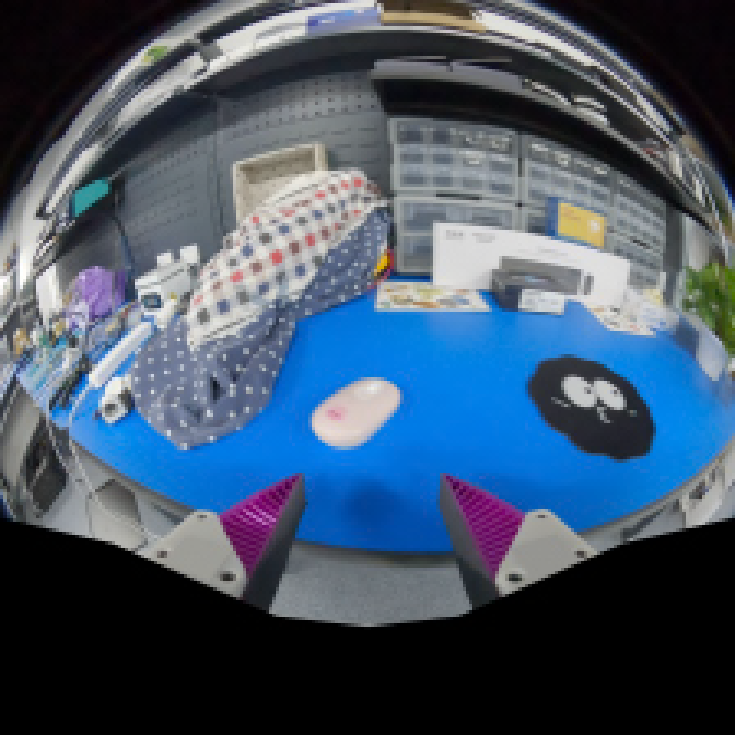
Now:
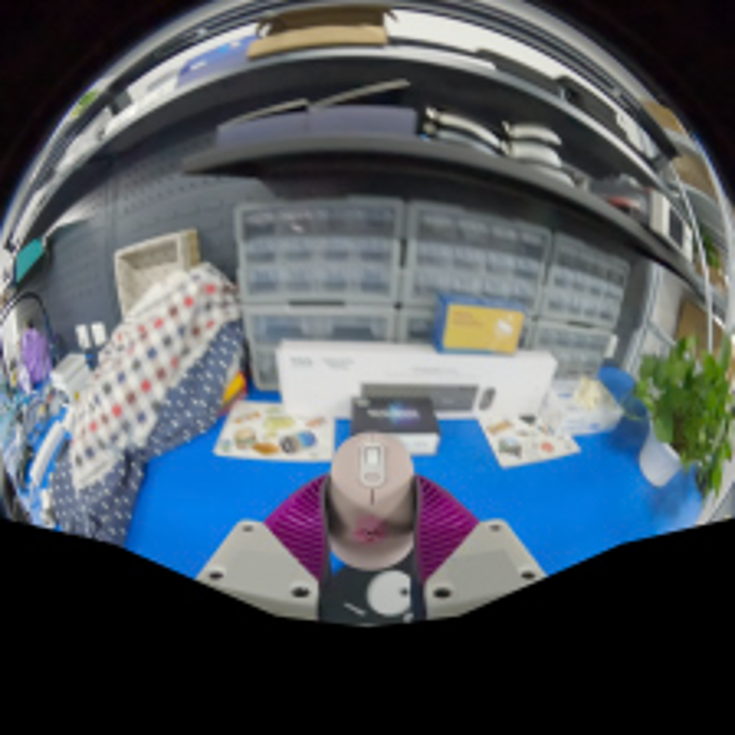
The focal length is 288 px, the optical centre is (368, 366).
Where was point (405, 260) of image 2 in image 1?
[522, 172]
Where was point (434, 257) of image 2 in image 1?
[541, 172]
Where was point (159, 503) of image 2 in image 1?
[321, 347]
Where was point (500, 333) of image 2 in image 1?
[592, 229]
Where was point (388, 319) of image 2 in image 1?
[513, 213]
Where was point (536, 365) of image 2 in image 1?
[617, 263]
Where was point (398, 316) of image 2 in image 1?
[520, 212]
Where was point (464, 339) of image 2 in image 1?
[570, 229]
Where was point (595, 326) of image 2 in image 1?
[650, 247]
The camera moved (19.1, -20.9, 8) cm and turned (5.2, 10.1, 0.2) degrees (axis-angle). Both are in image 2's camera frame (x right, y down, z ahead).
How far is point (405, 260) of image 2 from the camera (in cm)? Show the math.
In image 1: (522, 172)
Lens distortion: too large to triangulate
Depth ≈ 46.9 cm
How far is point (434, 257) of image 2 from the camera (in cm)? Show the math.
In image 1: (541, 172)
Lens distortion: too large to triangulate
Depth ≈ 46.0 cm
